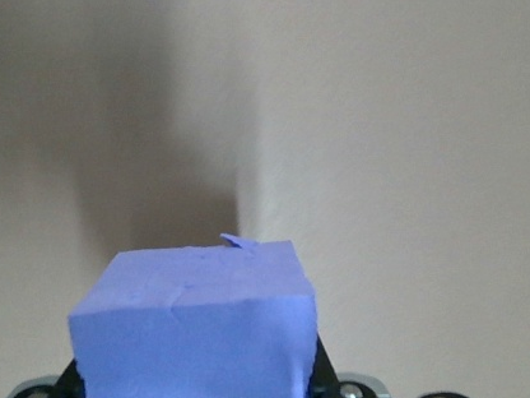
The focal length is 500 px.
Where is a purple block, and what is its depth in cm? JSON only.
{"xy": [194, 339], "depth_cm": 11.5}
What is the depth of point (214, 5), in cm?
23.0
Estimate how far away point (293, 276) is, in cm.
13.2
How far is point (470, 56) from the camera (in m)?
0.250
